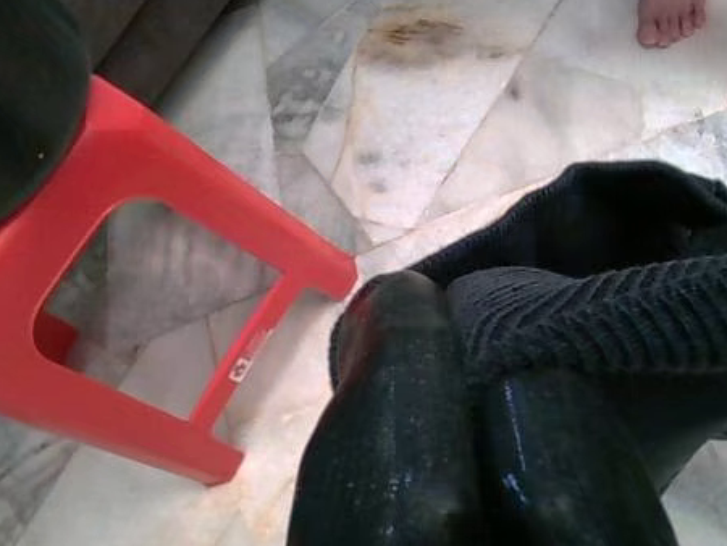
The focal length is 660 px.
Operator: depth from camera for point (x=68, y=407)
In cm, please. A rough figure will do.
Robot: About 58 centimeters.
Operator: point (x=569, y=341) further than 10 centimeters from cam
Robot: No.
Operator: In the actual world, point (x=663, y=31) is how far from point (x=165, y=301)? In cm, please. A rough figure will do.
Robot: About 76 centimeters.
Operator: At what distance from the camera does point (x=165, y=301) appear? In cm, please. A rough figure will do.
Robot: About 90 centimeters.
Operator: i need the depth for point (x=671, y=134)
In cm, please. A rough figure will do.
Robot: About 78 centimeters.
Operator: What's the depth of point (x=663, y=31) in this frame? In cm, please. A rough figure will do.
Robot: About 82 centimeters.
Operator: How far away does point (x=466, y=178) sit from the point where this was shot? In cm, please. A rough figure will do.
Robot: About 84 centimeters.
